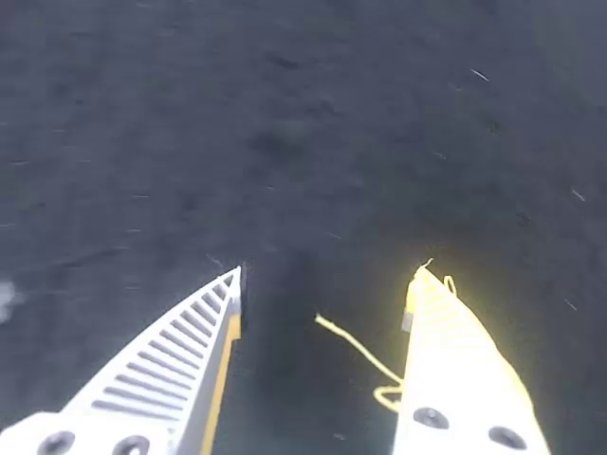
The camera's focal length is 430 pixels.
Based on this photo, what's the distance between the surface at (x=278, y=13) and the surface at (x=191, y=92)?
It's about 5.7 centimeters.
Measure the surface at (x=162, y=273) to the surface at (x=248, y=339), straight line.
About 4.1 centimeters.
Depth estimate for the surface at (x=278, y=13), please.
It's roughly 19.8 centimeters from the lens.
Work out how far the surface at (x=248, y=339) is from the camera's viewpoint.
It's roughly 16.3 centimeters from the lens.
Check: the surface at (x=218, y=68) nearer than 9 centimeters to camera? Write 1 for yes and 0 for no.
0
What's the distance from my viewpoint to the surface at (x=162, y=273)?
Approximately 16.4 centimeters.
